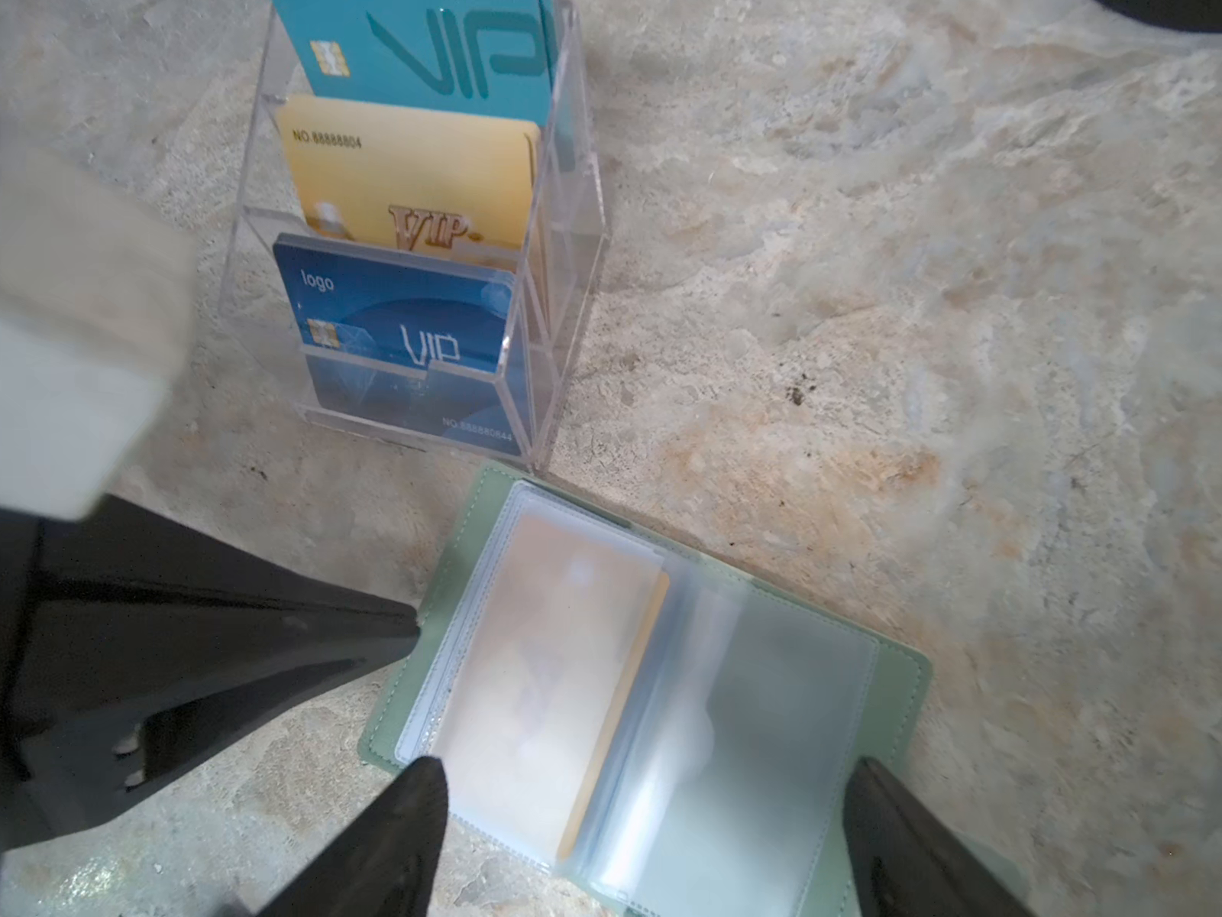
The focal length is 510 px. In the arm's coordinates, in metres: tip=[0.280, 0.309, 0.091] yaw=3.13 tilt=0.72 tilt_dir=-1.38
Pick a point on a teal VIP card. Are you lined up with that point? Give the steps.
Teal VIP card: at (437, 56)
Going straight down, the gripper lands at: (667, 722)
Offset right in the picture ≈ -0.059 m
Offset up in the picture ≈ 0.183 m
Picture right, in the arm's axes = (cos(yaw), sin(yaw)) = (cos(3.13), sin(3.13)) = (-1.000, 0.012)
Picture up, in the arm's axes = (-sin(yaw), cos(yaw)) = (-0.012, -1.000)
Move = offset right × picture right + offset up × picture up = -0.059 × (-1.000, 0.012) + 0.183 × (-0.012, -1.000) = (0.057, -0.184) m
Goal = tip + move = (0.280, 0.309) + (0.057, -0.184) = (0.337, 0.125) m
Length of the move = √(0.057² + (-0.184)²) = 0.193 m
Lined up (within 0.02 m)? 0.193 ≥ 0.02, so no
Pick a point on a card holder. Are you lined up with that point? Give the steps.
Card holder: at (786, 715)
Going straight down, the gripper lands at: (667, 722)
Offset right in the picture ≈ 0.036 m
Offset up in the picture ≈ 0.002 m
Picture right, in the arm's axes = (cos(yaw), sin(yaw)) = (cos(3.13), sin(3.13)) = (-1.000, 0.012)
Picture up, in the arm's axes = (-sin(yaw), cos(yaw)) = (-0.012, -1.000)
Move = offset right × picture right + offset up × picture up = 0.036 × (-1.000, 0.012) + 0.002 × (-0.012, -1.000) = (-0.036, -0.002) m
Goal = tip + move = (0.280, 0.309) + (-0.036, -0.002) = (0.244, 0.307) m
Length of the move = √((-0.036)² + (-0.002)²) = 0.036 m
Lined up (within 0.02 m)? 0.036 ≥ 0.02, so no
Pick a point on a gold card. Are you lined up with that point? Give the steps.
Gold card: at (404, 182)
Going straight down, the gripper lands at: (667, 722)
Offset right in the picture ≈ -0.074 m
Offset up in the picture ≈ 0.152 m
Picture right, in the arm's axes = (cos(yaw), sin(yaw)) = (cos(3.13), sin(3.13)) = (-1.000, 0.012)
Picture up, in the arm's axes = (-sin(yaw), cos(yaw)) = (-0.012, -1.000)
Move = offset right × picture right + offset up × picture up = -0.074 × (-1.000, 0.012) + 0.152 × (-0.012, -1.000) = (0.072, -0.153) m
Goal = tip + move = (0.280, 0.309) + (0.072, -0.153) = (0.352, 0.156) m
Length of the move = √(0.072² + (-0.153)²) = 0.169 m
Lined up (within 0.02 m)? 0.169 ≥ 0.02, so no
